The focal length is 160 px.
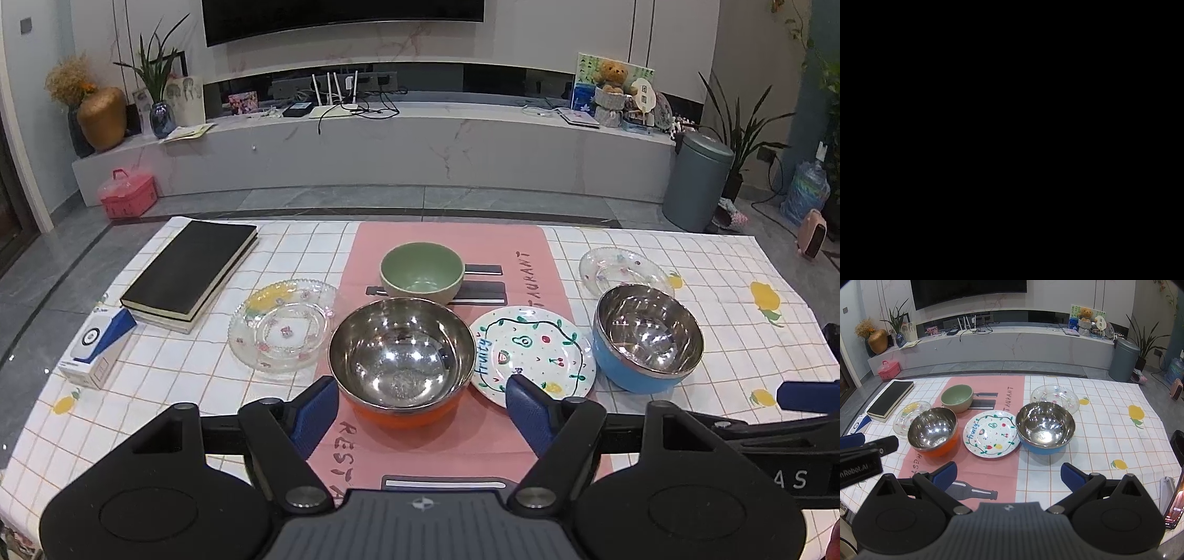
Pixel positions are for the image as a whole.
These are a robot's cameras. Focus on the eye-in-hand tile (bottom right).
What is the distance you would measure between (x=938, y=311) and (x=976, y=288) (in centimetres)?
54.1

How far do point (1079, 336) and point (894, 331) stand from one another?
7.109ft

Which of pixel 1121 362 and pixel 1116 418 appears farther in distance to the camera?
pixel 1121 362

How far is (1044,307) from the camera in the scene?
125.6cm

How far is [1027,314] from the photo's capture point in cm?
137.0

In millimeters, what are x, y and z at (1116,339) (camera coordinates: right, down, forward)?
(1044, -837, 1141)

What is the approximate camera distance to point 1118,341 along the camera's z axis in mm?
1066

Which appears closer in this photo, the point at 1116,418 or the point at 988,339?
the point at 1116,418

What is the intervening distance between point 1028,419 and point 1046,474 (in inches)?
4.92

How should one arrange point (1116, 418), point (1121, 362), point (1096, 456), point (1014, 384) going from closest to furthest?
point (1096, 456) < point (1116, 418) < point (1014, 384) < point (1121, 362)

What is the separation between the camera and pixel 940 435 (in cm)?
36.1

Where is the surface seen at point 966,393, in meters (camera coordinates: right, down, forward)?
(-0.126, -0.094, 0.461)

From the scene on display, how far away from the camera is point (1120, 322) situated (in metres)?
1.16

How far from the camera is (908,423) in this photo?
437 mm

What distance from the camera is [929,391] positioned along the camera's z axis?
0.54m

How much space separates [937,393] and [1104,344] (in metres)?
1.49

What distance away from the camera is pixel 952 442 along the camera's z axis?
32.7 cm
